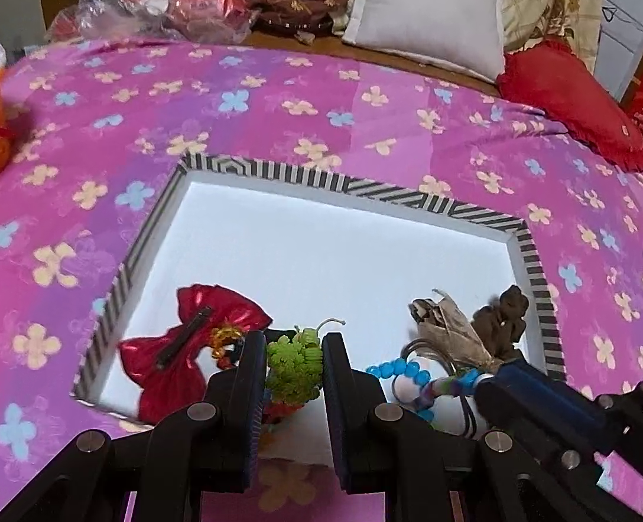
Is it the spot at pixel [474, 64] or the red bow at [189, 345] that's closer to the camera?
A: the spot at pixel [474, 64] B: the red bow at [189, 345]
B: the red bow at [189, 345]
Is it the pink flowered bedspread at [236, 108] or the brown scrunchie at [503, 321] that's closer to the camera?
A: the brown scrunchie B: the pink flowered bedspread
A: the brown scrunchie
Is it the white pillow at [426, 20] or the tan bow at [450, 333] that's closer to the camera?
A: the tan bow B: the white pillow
A: the tan bow
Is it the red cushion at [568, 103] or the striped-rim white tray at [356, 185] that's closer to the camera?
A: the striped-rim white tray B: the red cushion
A: the striped-rim white tray
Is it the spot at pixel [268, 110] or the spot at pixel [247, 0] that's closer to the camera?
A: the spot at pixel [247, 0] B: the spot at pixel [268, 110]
B: the spot at pixel [268, 110]
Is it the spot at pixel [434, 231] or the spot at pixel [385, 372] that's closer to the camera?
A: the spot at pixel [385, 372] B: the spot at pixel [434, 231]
A: the spot at pixel [385, 372]
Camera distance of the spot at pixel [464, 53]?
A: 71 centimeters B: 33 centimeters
A: 71 centimeters
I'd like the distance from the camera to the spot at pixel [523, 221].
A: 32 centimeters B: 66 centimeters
A: 32 centimeters
